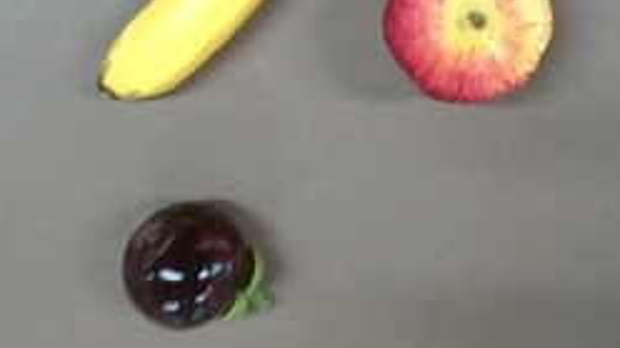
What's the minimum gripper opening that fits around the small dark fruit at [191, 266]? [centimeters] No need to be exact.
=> 6 cm
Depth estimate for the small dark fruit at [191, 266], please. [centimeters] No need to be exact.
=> 45 cm
